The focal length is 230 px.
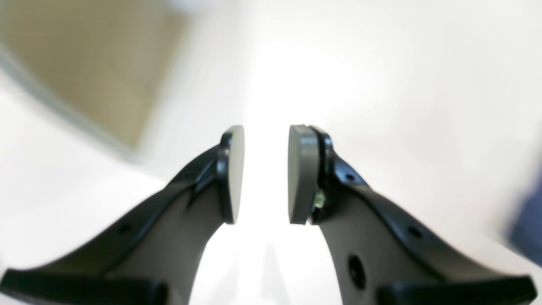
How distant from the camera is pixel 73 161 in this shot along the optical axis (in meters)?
0.354

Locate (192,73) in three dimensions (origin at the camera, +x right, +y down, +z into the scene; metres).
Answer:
(-0.151, -0.147, 0.416)

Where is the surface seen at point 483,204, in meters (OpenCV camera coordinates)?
(0.202, 0.048, 0.221)

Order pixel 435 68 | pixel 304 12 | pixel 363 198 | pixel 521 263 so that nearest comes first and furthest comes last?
pixel 363 198, pixel 521 263, pixel 435 68, pixel 304 12

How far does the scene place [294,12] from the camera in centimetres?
46.0

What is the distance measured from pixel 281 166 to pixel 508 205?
22.8 cm

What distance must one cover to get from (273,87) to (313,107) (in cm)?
7.8

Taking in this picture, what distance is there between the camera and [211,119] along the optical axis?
1.147 ft

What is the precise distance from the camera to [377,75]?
1.094 feet

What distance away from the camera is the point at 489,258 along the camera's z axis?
0.650ft

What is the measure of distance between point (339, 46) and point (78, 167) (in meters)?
0.453

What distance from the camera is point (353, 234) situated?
77 mm

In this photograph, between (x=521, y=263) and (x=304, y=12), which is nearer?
(x=521, y=263)

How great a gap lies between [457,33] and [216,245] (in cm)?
45.1

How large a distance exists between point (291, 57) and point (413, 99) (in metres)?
0.202

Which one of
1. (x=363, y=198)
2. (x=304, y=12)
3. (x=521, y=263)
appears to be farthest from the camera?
(x=304, y=12)

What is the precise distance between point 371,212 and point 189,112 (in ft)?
1.157

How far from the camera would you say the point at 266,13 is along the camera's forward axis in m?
0.478

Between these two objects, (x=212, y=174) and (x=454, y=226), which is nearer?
(x=212, y=174)

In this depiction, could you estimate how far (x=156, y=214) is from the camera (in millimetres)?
64

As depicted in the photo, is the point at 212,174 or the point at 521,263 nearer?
the point at 212,174

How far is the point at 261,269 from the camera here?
22.7 centimetres

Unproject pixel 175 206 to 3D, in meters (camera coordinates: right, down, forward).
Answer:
(-0.030, 0.016, 0.069)
